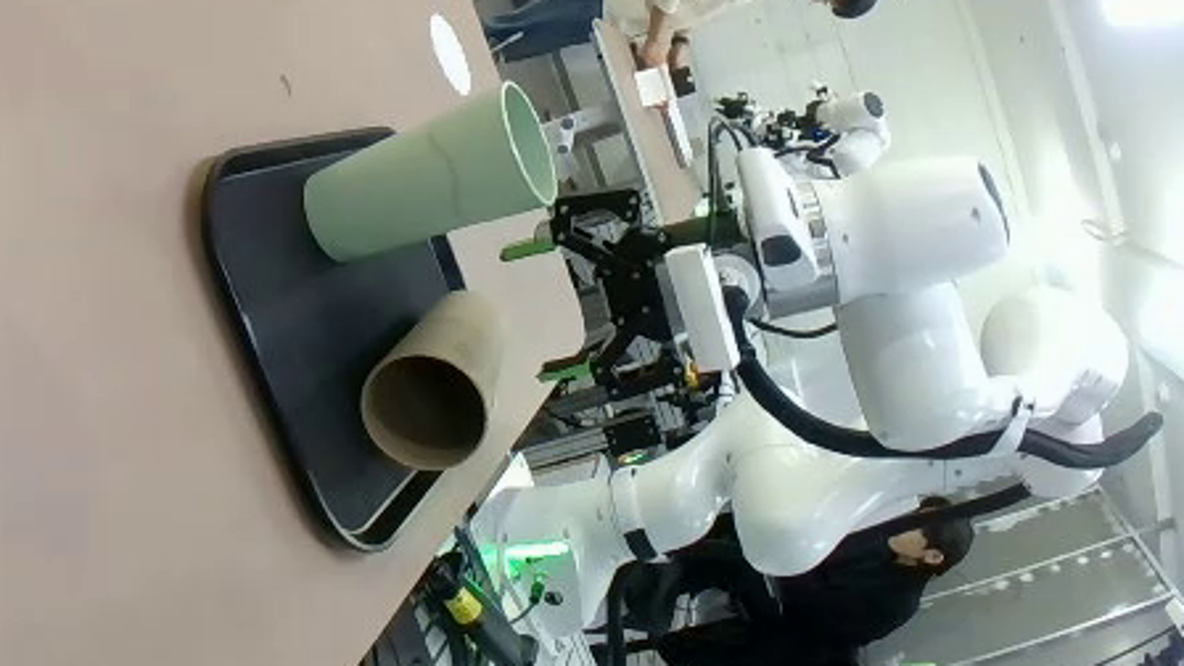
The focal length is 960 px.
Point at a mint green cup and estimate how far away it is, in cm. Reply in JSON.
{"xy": [474, 165], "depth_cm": 58.5}
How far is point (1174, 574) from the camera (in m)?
3.802
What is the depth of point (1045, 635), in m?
3.852
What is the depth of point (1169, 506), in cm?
390.1
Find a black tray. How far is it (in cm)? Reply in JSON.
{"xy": [315, 318], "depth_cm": 60.9}
